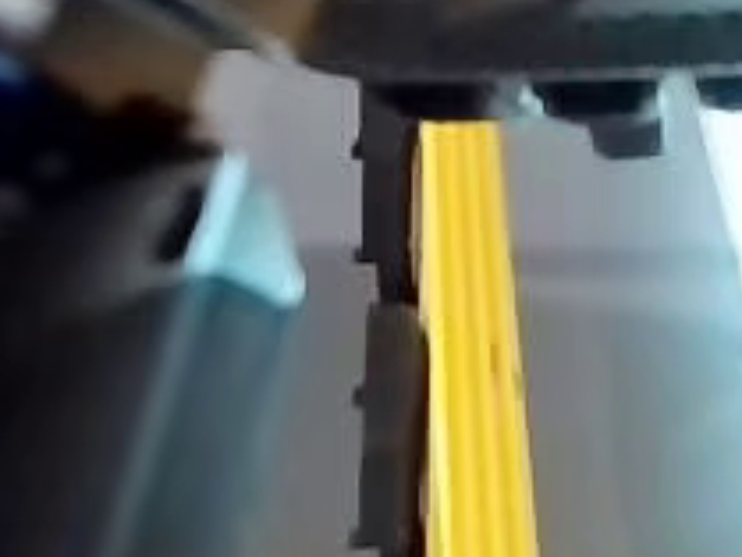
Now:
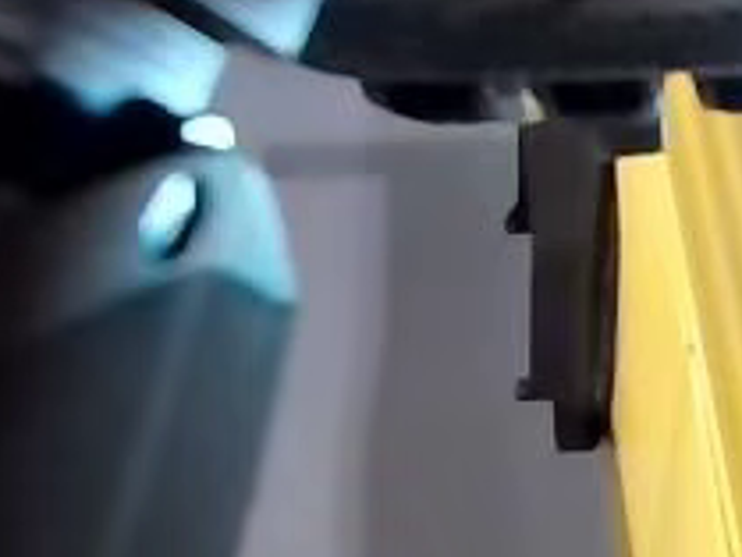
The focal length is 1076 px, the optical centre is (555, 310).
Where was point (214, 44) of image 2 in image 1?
on the gripper
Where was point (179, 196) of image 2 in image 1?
on the gripper
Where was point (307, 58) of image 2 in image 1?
on the gripper
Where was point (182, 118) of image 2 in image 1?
on the gripper
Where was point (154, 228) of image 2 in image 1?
on the gripper
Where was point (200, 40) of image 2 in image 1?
on the gripper
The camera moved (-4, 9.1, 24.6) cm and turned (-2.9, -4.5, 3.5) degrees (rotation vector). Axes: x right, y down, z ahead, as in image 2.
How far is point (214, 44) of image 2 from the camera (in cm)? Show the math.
Same point in image 1: it moves with the camera, so can't triangulate
Depth ≈ 6.2 cm
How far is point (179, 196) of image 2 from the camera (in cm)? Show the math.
Same point in image 1: it moves with the camera, so can't triangulate
Depth ≈ 5.8 cm
